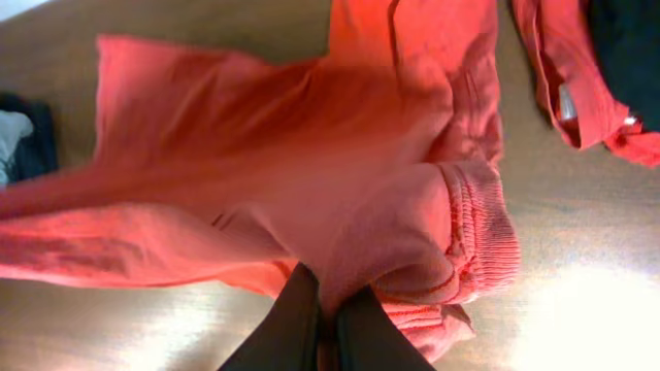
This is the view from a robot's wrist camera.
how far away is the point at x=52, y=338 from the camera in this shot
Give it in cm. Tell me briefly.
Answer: Roughly 68.7 cm from the viewpoint.
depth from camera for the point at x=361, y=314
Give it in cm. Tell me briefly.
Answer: Estimated at 6.5 cm.
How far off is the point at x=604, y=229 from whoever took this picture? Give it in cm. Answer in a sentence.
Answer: It's 34.7 cm away.
